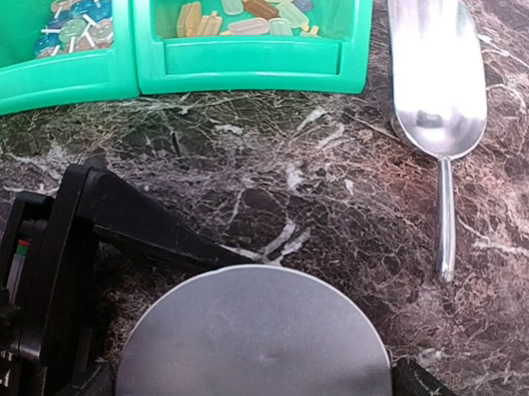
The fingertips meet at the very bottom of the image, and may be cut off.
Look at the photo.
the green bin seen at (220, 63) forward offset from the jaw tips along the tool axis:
117 millimeters.
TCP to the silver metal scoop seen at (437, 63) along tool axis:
122 millimeters.
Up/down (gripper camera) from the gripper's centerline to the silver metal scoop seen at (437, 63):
Up.
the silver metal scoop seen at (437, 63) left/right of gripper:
Right.
